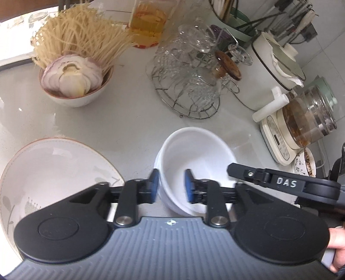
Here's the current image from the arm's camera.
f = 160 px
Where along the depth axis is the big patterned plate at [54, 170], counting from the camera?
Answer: 17.9 centimetres.
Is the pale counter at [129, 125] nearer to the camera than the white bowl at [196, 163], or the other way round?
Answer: The white bowl.
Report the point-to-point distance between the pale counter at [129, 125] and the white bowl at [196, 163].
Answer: 12.8 centimetres.
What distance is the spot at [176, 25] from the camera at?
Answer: 34.4 centimetres.
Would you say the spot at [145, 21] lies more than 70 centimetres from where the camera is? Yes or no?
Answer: No.
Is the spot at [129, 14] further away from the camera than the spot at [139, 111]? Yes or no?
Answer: Yes.
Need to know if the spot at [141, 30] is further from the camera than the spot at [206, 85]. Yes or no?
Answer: Yes.
